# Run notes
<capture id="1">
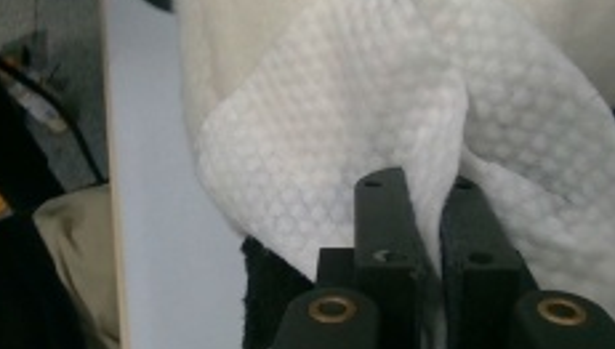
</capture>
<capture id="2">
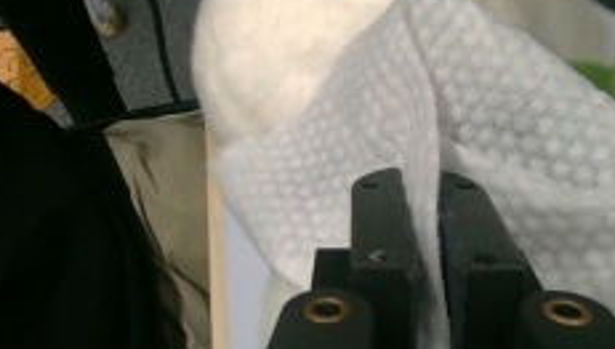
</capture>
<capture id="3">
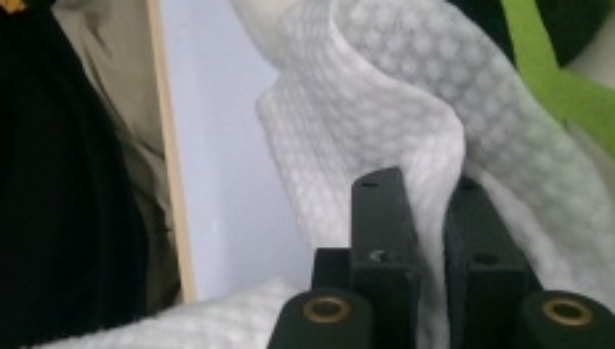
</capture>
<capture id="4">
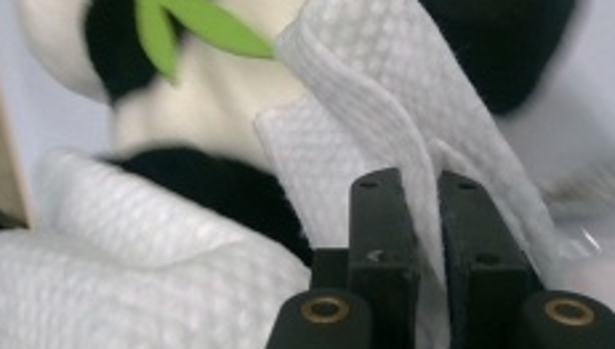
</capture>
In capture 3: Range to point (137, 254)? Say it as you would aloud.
Thirty-two centimetres.
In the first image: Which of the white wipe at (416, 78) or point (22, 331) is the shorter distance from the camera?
The white wipe at (416, 78).
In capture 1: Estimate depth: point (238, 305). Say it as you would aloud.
Twenty-six centimetres.
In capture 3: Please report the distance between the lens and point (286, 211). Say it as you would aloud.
Twenty centimetres.
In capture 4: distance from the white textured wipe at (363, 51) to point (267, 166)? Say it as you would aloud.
Five centimetres.
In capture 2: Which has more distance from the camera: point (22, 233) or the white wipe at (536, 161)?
Point (22, 233).
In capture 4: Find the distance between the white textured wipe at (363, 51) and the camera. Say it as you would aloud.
Twelve centimetres.
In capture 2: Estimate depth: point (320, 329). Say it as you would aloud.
Seven centimetres.
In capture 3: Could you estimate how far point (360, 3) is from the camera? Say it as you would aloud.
Ten centimetres.
